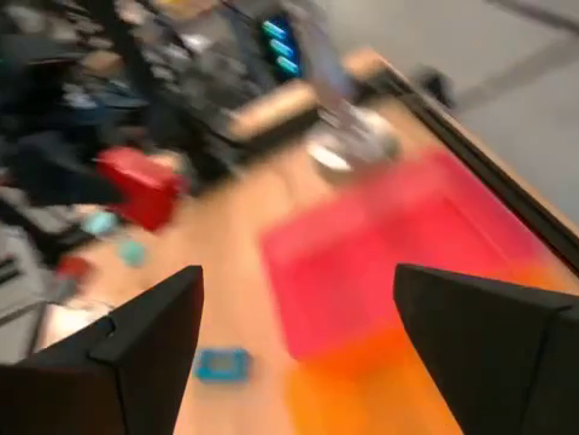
Q1. How far the fingers are from the red block at 150,183 (meters)? No need to be exact.
A1. 0.21

